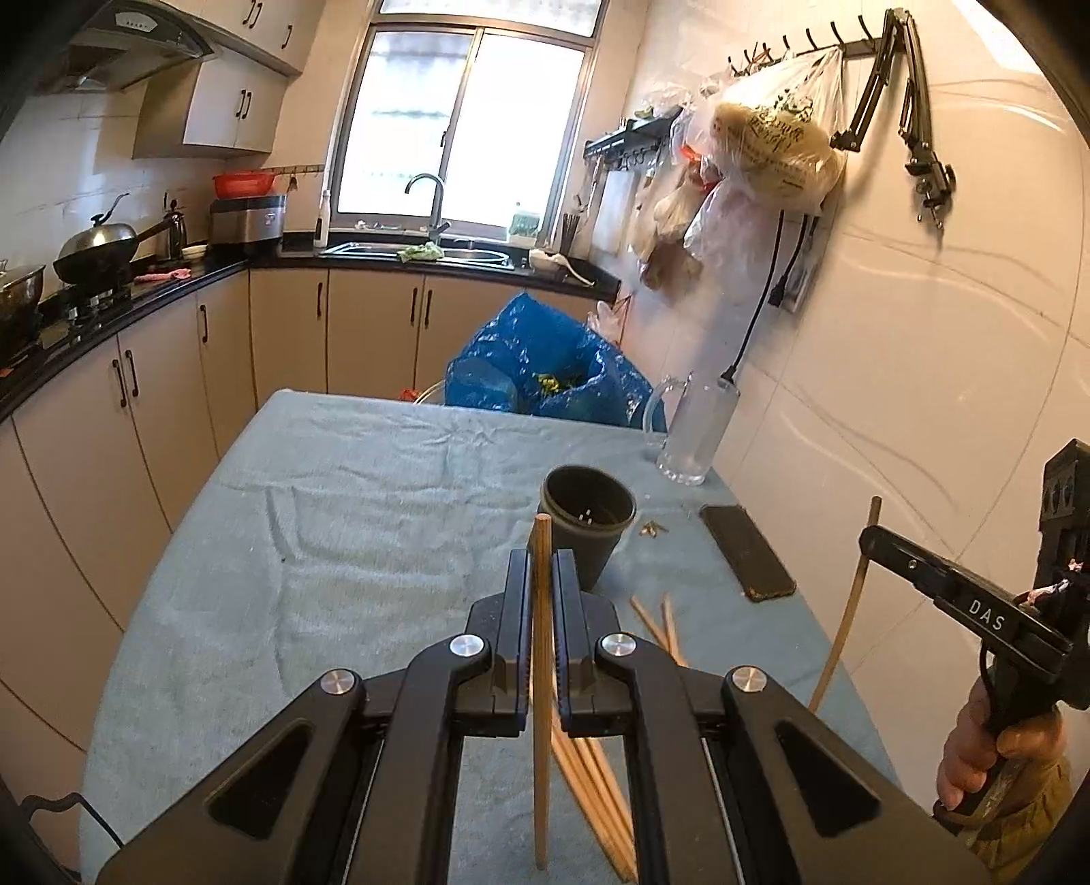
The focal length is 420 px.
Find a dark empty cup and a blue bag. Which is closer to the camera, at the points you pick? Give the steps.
Dark empty cup: pixel (588, 527), depth: about 31.7 cm
Blue bag: pixel (545, 367), depth: about 91.2 cm
Depths: 31.7 < 91.2
Closer to the camera: dark empty cup
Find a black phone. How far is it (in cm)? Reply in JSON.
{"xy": [748, 551], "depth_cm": 47.1}
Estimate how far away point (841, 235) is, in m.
0.48
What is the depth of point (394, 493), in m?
0.44
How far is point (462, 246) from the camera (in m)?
1.69
